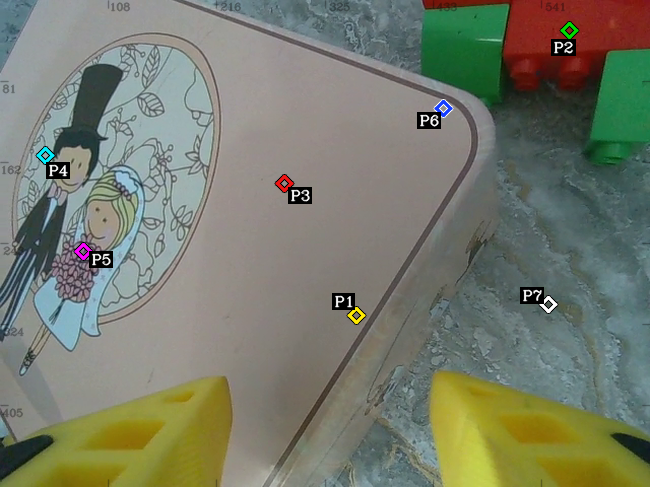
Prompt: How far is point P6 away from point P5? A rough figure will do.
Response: 14 centimetres

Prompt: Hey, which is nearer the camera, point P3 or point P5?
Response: point P3

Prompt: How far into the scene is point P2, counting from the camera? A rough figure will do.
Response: 13 centimetres

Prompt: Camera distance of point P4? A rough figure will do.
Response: 17 centimetres

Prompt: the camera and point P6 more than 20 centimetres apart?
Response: nope

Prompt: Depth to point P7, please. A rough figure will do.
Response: 16 centimetres

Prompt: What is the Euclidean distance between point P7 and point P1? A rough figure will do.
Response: 10 centimetres

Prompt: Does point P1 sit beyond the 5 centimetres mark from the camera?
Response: yep

